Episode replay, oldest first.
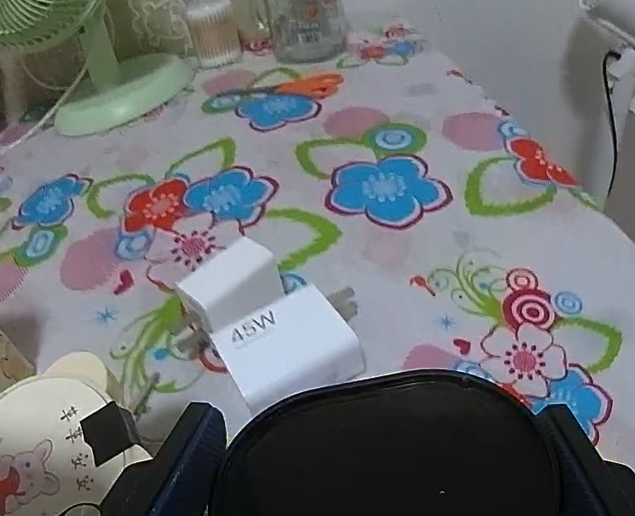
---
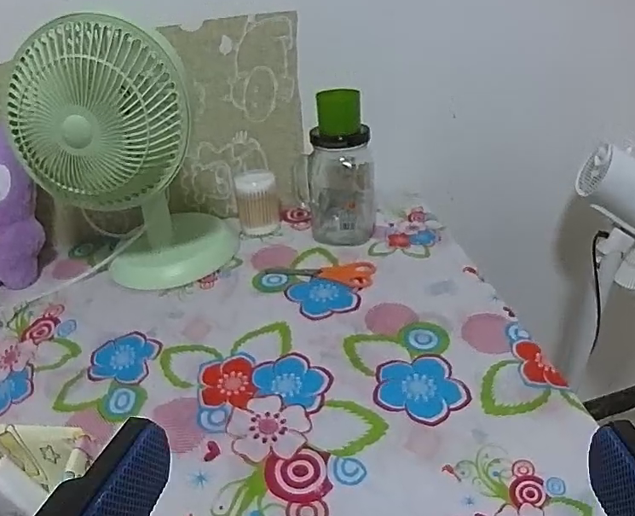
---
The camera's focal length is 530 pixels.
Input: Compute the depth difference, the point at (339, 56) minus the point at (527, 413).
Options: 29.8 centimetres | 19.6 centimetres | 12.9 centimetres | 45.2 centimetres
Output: 29.8 centimetres
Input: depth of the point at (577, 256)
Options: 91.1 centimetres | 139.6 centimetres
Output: 91.1 centimetres
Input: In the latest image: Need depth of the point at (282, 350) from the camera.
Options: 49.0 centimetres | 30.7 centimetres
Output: 49.0 centimetres
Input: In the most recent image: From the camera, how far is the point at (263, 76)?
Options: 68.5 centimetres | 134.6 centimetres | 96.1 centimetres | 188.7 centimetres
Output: 68.5 centimetres
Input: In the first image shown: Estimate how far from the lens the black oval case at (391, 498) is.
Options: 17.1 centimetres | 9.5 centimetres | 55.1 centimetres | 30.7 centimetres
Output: 9.5 centimetres
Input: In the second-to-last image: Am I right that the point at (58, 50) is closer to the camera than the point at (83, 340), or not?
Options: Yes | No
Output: No
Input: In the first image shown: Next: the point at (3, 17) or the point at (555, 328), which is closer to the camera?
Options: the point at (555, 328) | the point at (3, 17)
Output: the point at (555, 328)
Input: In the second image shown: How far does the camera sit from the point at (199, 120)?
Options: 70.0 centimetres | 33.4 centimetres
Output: 70.0 centimetres
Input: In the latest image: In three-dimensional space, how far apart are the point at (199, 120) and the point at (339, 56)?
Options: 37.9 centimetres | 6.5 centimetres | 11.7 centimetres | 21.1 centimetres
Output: 21.1 centimetres
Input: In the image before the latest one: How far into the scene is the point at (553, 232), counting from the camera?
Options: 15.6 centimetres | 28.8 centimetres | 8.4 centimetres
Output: 28.8 centimetres
